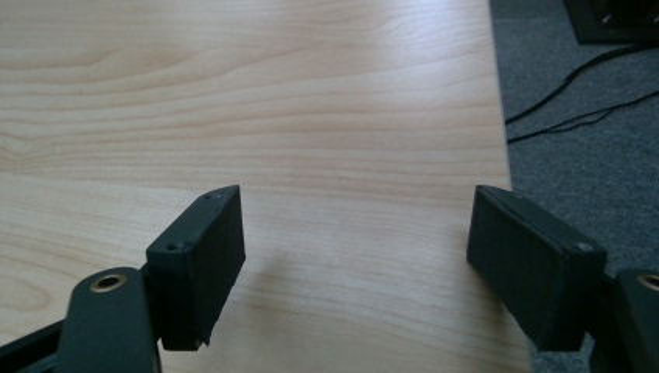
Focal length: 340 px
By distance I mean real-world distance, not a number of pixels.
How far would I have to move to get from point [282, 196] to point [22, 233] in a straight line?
10.4 cm
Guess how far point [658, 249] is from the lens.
77.3 cm
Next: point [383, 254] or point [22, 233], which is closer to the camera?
point [383, 254]
